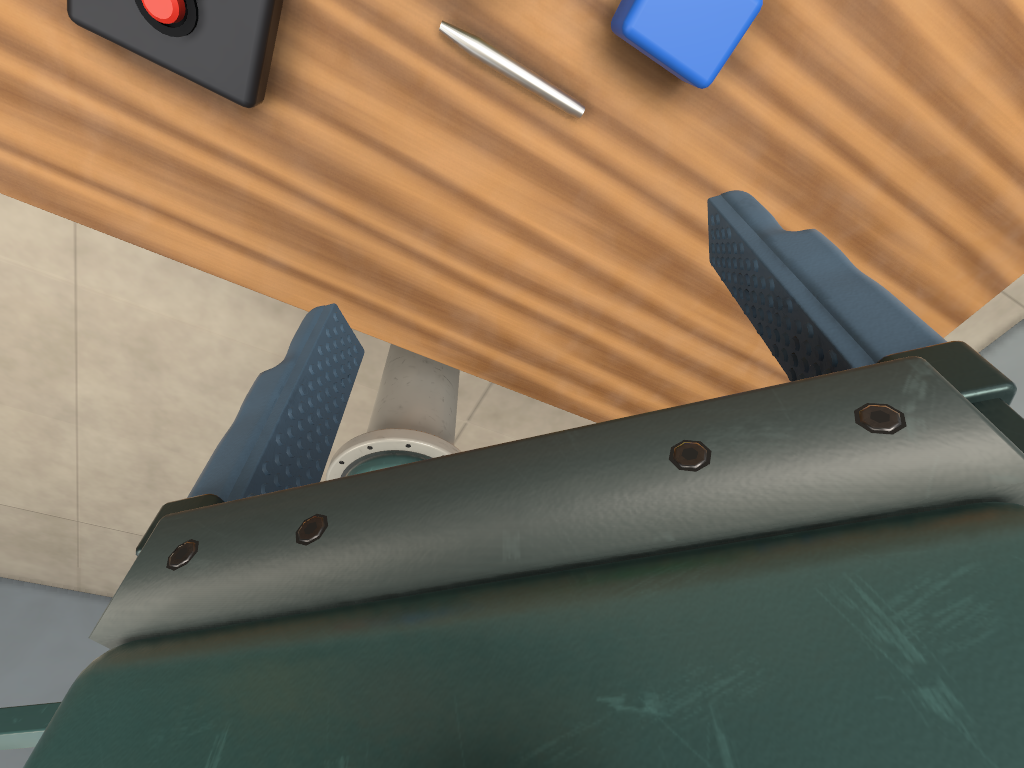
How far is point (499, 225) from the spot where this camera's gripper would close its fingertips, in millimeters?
411

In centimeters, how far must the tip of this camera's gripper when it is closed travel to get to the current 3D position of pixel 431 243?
42.4

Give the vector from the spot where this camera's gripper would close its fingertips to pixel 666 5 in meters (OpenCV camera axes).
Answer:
(0.114, -0.254, 0.224)

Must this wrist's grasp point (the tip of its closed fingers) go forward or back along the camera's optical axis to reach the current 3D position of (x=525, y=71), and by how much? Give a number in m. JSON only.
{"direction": "forward", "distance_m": 0.287}

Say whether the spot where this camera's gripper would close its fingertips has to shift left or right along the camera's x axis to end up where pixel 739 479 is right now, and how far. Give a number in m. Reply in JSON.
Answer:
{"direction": "right", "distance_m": 0.023}

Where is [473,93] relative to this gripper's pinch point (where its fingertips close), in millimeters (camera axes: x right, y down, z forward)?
(-37, -237, 308)

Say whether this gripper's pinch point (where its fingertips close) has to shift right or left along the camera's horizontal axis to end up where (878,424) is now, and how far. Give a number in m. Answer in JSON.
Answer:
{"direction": "right", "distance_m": 0.038}

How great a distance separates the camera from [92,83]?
0.442 m

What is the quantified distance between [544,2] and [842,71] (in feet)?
0.923

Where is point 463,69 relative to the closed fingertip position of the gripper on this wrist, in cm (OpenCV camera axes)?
(-4.5, -25.1, 29.6)

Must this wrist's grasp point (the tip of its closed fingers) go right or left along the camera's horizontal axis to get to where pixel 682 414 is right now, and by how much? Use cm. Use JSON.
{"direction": "right", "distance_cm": 2.0}

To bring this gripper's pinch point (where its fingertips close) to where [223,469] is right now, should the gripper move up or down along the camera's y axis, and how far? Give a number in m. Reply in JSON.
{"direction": "down", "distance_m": 0.049}

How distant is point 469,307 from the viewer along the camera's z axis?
59.7 centimetres

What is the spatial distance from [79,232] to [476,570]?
5.682 feet

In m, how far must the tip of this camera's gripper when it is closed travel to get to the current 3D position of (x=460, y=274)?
0.435

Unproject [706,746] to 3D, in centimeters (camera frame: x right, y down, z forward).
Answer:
(1.5, 2.8, 3.8)

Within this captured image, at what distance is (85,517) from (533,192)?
2.434 m

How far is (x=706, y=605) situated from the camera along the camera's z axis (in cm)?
4.6

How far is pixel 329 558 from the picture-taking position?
2.49 inches

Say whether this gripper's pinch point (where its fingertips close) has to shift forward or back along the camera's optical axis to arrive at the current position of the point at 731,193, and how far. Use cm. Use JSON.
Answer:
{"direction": "back", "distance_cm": 2.0}
